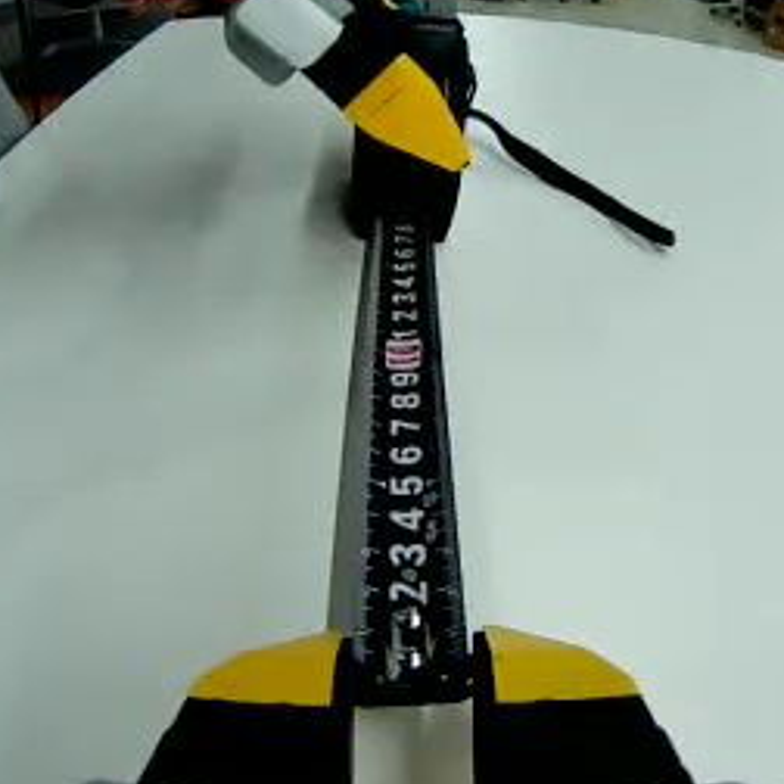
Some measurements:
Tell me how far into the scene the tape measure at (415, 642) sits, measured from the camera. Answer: Around 4.7 inches
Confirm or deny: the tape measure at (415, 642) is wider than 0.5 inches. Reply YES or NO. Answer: YES
